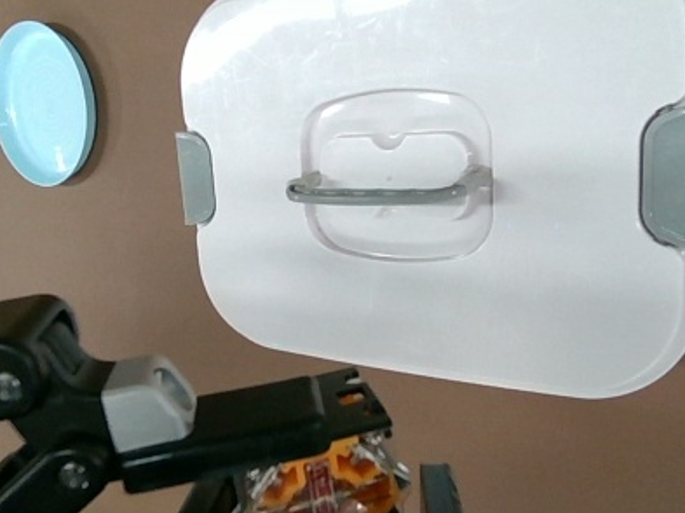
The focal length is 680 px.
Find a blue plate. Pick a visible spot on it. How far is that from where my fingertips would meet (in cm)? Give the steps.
Where the fingertips would meet: at (325, 498), depth ≈ 16.4 cm
Blue plate: at (42, 96), depth ≈ 74.0 cm
Forward = object depth - fingertip depth = 74.0 - 16.4 = 57.6 cm
Right of the fingertips ≈ -35.1 cm
Down from the fingertips ≈ -23.1 cm
Distance = √(forward² + right² + down²) = √(57.6² + (-35.1)² + (-23.1)²) = 71.3 cm
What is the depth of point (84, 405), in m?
0.132
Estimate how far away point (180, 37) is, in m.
0.649
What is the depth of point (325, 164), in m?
0.410
